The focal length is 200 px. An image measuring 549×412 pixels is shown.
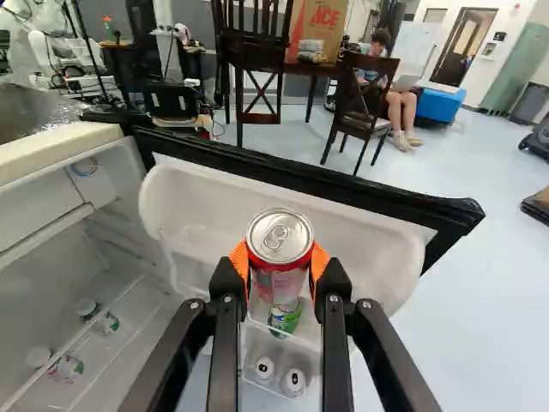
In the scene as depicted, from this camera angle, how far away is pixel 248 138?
2.304m

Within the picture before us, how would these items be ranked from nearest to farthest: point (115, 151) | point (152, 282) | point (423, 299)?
1. point (115, 151)
2. point (152, 282)
3. point (423, 299)

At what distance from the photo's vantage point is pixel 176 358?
9.5cm

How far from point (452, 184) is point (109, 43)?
12.691ft

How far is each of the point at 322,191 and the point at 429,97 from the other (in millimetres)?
4294

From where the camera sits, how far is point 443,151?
9.314ft

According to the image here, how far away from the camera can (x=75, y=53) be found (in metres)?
1.697

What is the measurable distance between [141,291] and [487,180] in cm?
326.2

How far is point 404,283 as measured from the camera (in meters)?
0.245

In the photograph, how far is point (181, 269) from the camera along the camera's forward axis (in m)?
0.400

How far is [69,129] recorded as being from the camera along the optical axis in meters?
0.263

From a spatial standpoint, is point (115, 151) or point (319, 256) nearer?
point (319, 256)

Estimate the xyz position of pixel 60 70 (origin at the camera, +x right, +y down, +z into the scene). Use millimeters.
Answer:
(-1880, -1211, 1643)

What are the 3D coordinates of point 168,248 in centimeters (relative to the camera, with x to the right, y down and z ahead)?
(-20.0, 6.0, 35.8)

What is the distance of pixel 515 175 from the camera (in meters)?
2.474

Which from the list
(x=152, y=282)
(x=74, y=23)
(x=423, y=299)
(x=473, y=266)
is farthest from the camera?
(x=74, y=23)

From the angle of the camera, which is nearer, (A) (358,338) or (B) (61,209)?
(A) (358,338)

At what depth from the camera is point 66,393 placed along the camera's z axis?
0.463 m

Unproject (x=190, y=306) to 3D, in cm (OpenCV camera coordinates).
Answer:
(-5.4, 5.4, 12.0)

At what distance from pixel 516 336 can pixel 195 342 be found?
1.567m

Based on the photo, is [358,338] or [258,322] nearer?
[358,338]

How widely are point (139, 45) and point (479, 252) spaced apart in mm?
3475

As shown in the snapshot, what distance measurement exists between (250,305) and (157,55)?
105.81 inches
